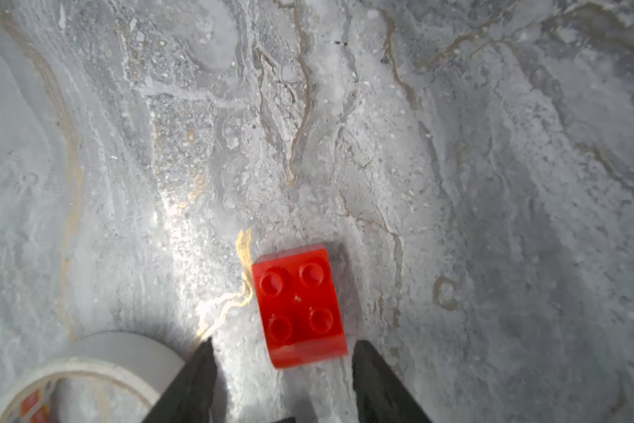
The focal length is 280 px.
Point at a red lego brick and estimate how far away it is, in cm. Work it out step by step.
Position in the image: (295, 286)
Endpoints: (261, 314), (337, 298)
Size in the image = √((337 − 261)² + (314 − 298)²) = 78 px
Physical size ≈ 3.2 cm
Distance = focal length × physical size ÷ size in the image = 280 × 3.2 ÷ 78 = 11.5 cm
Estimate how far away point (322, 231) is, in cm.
13.0
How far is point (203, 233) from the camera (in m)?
0.134
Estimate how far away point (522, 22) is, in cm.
12.5
